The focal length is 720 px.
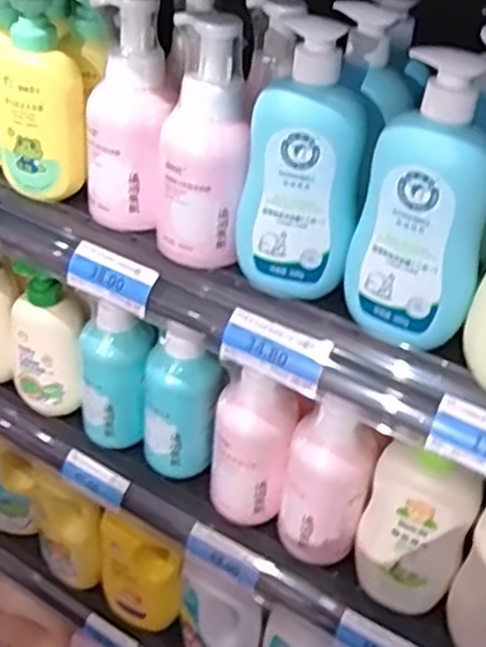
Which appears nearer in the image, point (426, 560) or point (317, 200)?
point (317, 200)

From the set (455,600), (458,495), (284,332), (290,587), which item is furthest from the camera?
(290,587)

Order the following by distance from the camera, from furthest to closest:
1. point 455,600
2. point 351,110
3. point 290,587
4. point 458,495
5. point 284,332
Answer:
1. point 290,587
2. point 455,600
3. point 458,495
4. point 284,332
5. point 351,110

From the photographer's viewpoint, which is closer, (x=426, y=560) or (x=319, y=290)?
(x=319, y=290)

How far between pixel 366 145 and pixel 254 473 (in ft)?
1.143

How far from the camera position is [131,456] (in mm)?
799

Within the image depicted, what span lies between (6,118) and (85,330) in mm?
236

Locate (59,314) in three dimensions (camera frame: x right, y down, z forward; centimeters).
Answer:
(-19.0, -1.1, 75.2)

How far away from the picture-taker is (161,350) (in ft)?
2.316

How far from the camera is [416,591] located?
2.202 feet

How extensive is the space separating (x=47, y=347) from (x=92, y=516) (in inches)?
11.96

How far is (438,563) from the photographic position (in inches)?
25.43

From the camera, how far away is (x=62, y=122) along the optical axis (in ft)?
1.905

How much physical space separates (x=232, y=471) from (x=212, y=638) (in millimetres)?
340

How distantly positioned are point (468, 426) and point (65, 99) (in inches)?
15.61

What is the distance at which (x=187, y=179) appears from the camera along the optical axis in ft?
1.738

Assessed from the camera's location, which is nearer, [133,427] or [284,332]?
[284,332]

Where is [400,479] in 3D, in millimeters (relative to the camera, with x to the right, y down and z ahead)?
(132, 128, 620)

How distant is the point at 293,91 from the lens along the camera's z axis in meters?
0.462

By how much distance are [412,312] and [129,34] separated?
0.976 ft

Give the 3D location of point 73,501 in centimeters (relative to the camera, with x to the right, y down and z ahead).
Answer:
(-22.2, 23.0, 98.5)

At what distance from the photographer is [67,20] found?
605 mm

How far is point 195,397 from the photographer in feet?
2.381
